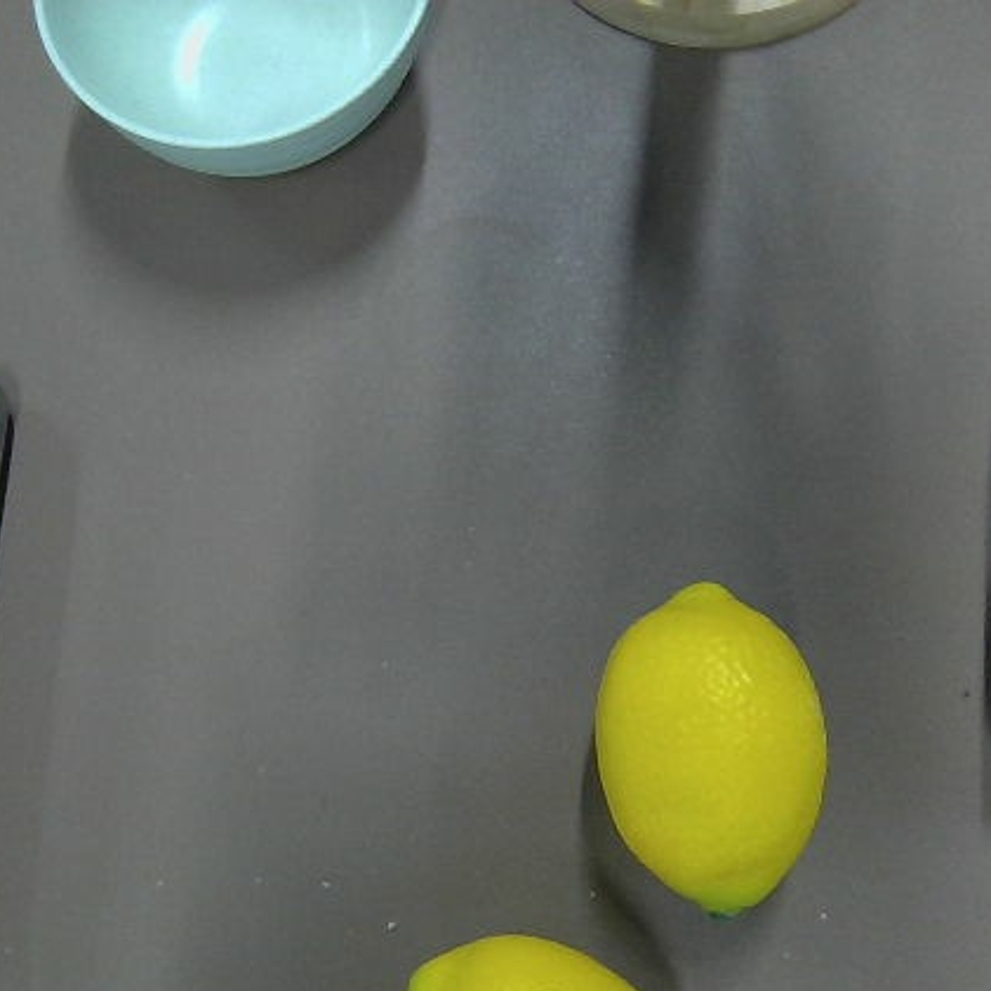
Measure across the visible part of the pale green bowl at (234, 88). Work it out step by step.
Physical size ≈ 10.6 cm
Opposite edges: (71, 88), (396, 88)
Size in pixels = 396 - 71 = 325 px
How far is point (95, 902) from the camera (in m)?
0.358
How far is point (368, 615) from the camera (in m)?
0.368
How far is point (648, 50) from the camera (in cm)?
39.8
